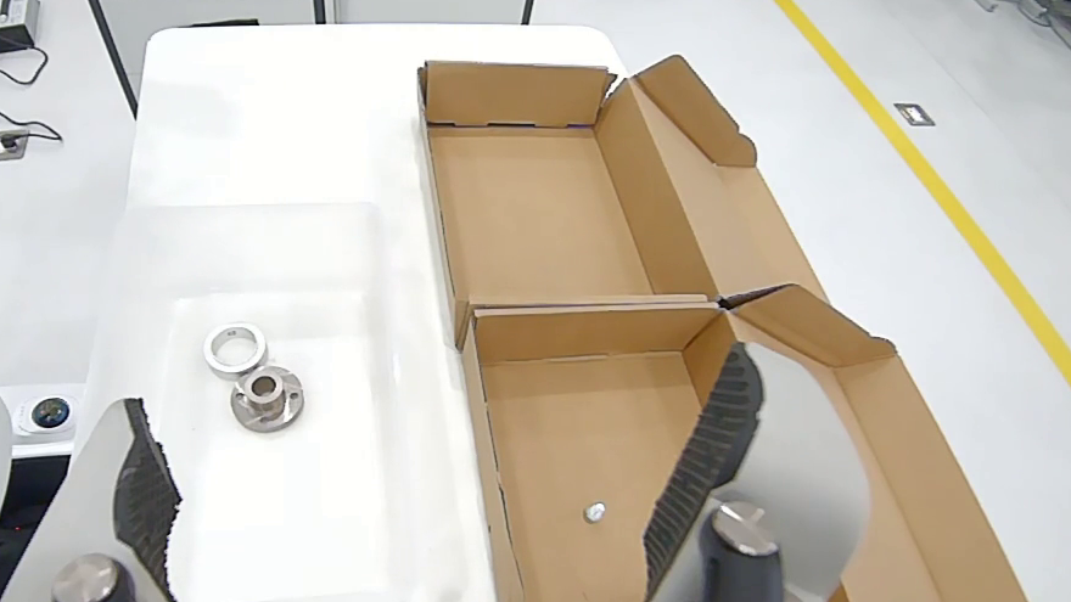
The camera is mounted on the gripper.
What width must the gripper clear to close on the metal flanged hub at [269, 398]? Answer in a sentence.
A grasp on the metal flanged hub at [269, 398] requires a jaw opening of about 0.053 metres.
